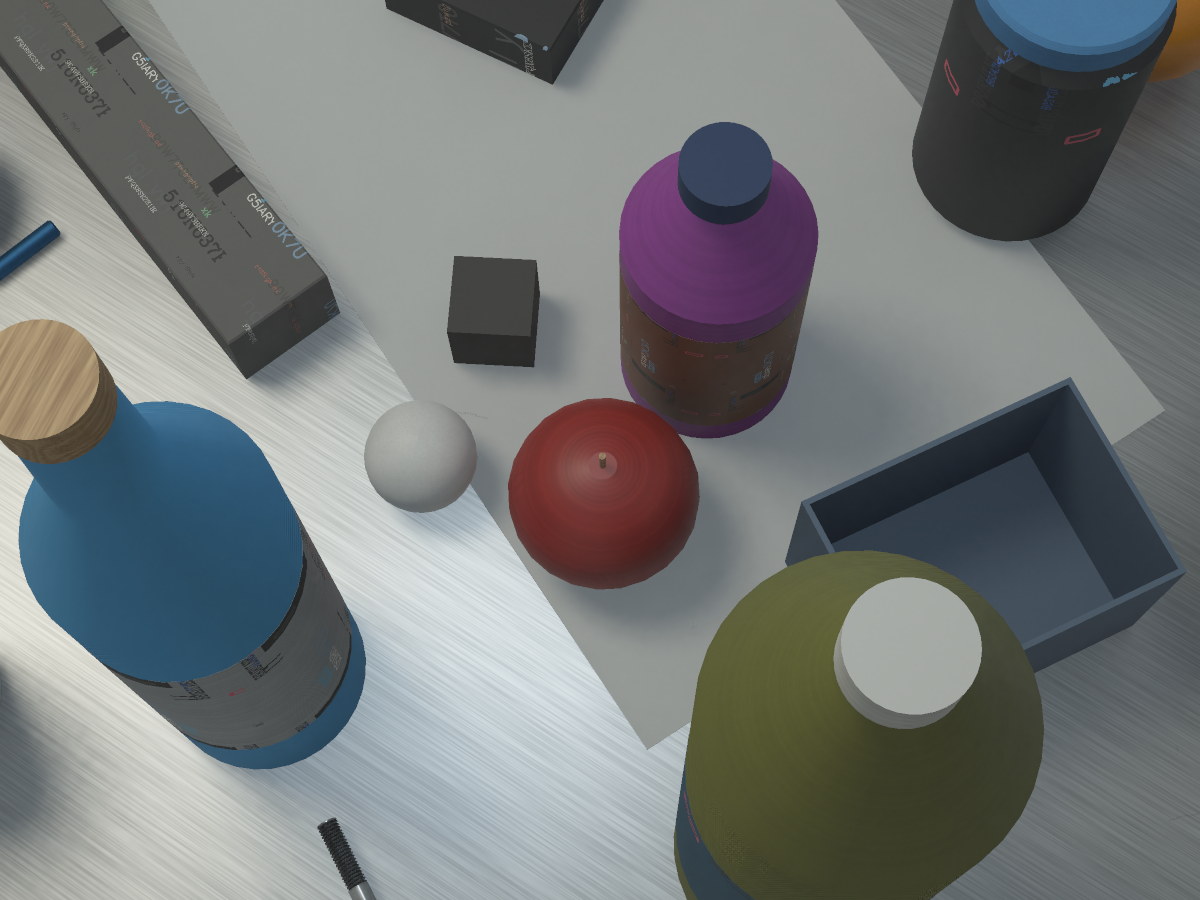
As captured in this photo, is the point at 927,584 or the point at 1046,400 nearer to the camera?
the point at 927,584

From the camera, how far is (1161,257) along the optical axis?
78.1 cm

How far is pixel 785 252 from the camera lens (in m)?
0.644

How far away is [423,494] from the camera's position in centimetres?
71.9

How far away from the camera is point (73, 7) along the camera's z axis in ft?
2.570

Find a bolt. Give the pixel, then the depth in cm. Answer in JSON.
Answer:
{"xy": [345, 860], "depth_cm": 69.6}

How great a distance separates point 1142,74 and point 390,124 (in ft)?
1.006

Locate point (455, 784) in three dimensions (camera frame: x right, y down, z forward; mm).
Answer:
(-53, 124, 715)

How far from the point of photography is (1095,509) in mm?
710

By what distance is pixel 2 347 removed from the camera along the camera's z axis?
0.449 m

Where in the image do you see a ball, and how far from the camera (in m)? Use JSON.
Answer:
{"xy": [420, 456], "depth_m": 0.713}

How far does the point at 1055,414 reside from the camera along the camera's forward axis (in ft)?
2.319

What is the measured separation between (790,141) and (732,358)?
15.7 cm

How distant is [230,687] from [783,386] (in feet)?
0.852

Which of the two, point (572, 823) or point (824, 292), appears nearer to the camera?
point (572, 823)

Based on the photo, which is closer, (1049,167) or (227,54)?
(1049,167)

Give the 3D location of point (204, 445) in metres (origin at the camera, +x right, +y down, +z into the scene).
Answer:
(-0.109, -0.001, 0.531)

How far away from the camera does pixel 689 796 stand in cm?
55.1

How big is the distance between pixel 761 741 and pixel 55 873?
353mm
